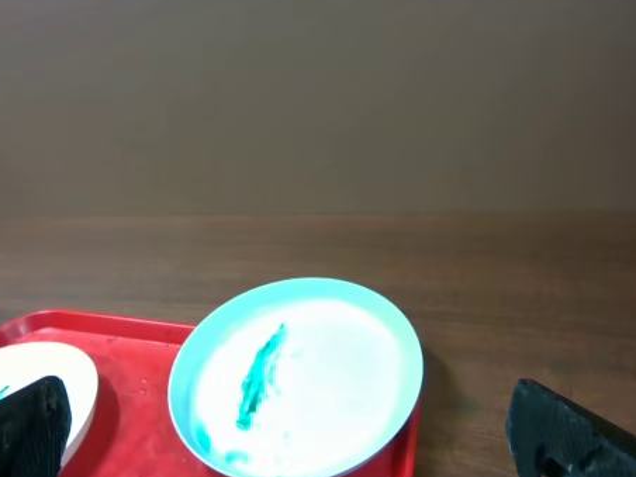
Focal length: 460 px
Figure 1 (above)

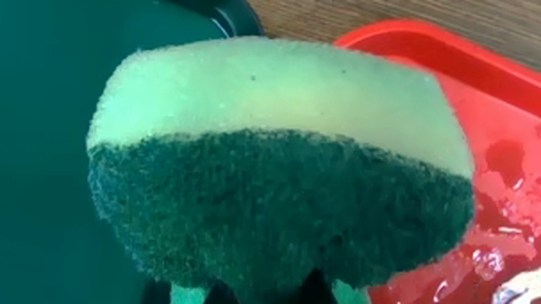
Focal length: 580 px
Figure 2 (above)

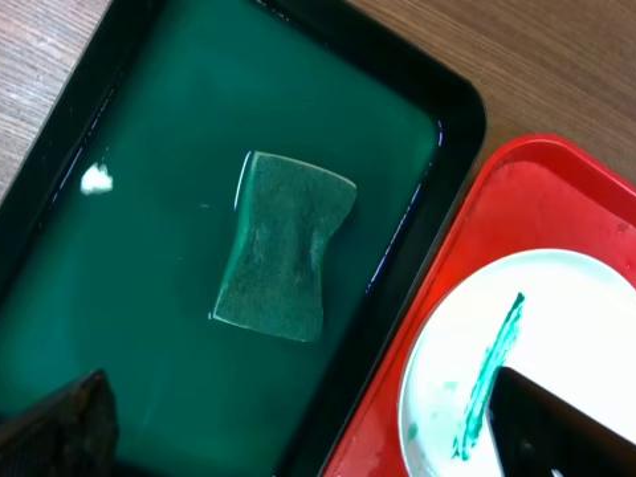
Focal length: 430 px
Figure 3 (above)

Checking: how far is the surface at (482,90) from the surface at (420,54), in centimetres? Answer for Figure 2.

Straight line: 3.7 cm.

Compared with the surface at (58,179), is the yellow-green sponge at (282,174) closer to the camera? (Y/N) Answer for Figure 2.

Y.

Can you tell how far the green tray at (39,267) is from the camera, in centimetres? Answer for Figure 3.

Close to 21.4 cm.

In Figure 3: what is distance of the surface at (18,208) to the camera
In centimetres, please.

It's 19.1 cm away.

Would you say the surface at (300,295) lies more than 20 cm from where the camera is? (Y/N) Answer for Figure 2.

N.

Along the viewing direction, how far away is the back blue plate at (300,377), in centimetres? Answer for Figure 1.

34.4 cm or so.

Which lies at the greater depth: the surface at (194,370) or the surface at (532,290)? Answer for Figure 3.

The surface at (532,290) is deeper.

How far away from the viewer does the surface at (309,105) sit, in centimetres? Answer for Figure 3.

Depth: 24.2 cm.

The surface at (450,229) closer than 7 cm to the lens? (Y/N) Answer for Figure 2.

N.

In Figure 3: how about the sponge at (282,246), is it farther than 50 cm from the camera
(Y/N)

N.

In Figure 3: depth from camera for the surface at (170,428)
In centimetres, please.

The depth is 23.2 cm.

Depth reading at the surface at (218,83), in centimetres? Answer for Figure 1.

That's 60.2 cm.

